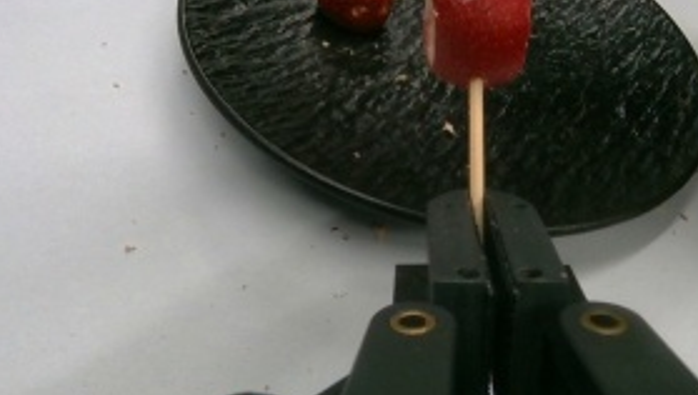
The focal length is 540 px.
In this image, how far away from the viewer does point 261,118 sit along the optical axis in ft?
0.55

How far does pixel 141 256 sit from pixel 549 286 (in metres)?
0.12

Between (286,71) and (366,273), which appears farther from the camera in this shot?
(286,71)

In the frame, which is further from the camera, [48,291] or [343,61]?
[343,61]

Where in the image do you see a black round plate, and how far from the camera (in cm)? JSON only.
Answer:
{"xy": [591, 116], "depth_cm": 20.1}

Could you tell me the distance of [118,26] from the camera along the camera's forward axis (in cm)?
22.2

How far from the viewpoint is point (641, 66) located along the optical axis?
218mm

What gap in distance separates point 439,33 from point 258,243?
0.301 feet

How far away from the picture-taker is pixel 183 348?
145 millimetres

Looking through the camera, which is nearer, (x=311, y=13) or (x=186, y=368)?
(x=186, y=368)

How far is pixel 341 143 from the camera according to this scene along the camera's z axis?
0.566 ft

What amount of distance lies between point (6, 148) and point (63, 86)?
31 mm

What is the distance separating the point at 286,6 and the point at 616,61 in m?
0.14

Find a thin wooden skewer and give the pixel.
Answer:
[479, 143]

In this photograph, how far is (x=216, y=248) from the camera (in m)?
0.16

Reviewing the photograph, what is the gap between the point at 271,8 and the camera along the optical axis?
21.6 centimetres

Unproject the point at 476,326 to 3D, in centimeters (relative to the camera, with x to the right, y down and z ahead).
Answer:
(1.9, 1.9, 7.7)

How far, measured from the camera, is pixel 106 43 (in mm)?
215

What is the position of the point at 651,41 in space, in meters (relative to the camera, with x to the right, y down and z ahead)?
(0.134, -0.070, 0.226)
